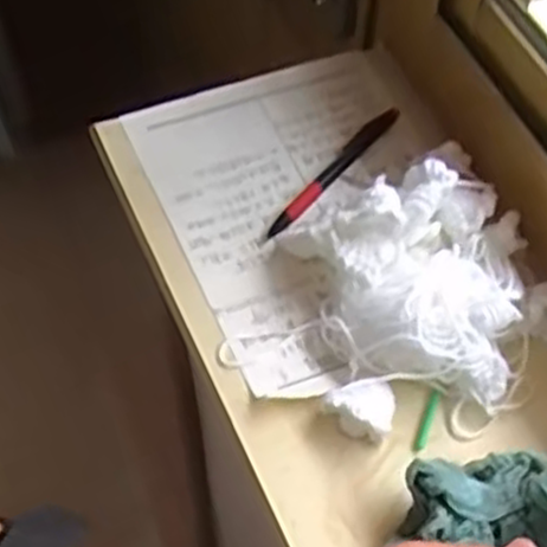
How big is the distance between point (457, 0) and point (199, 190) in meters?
0.20

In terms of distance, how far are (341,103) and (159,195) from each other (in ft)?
0.51

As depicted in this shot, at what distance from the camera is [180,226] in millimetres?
579

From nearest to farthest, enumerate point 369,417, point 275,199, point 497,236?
point 369,417
point 497,236
point 275,199

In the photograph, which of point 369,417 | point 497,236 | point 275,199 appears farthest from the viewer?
point 275,199

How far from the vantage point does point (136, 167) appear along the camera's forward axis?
2.013 ft

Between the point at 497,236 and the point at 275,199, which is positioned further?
the point at 275,199

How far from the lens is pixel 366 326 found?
20.06 inches

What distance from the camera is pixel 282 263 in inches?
22.46

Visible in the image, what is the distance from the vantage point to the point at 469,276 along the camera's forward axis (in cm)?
51.1

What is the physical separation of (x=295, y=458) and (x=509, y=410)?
12.8cm

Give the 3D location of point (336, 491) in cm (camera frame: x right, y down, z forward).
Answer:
(3.4, 11.9, 47.5)

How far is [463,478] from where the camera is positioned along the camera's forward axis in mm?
444

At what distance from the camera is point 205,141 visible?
0.63 meters

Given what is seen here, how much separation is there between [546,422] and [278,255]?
0.639 ft

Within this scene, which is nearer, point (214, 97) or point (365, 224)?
point (365, 224)

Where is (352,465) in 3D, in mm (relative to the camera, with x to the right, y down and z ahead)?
(44, 106, 484)

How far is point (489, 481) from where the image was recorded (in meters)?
0.46

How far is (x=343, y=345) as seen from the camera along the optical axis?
52.4cm

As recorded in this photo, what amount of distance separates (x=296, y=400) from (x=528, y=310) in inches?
5.86

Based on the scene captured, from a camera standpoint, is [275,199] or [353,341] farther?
[275,199]

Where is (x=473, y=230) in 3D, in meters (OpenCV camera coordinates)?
(0.120, -0.026, 0.535)

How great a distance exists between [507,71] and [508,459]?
0.851ft
